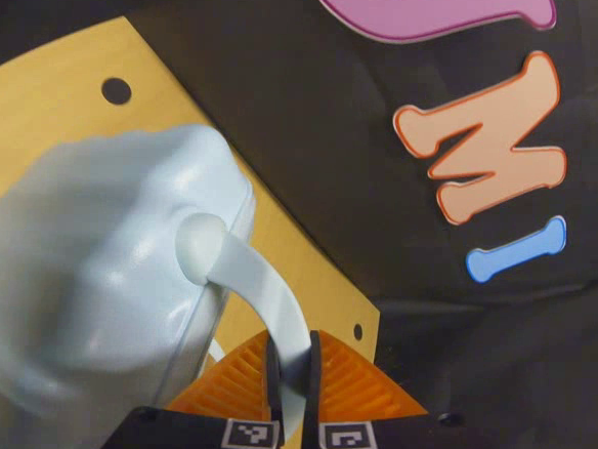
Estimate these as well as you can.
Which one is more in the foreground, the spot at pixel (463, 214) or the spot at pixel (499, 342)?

The spot at pixel (463, 214).

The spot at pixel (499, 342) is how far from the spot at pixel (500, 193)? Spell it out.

Fifty-four centimetres.

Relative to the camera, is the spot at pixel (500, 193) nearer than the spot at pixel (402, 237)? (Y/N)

Y.

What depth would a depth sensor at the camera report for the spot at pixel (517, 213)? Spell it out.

Fifty-nine centimetres.

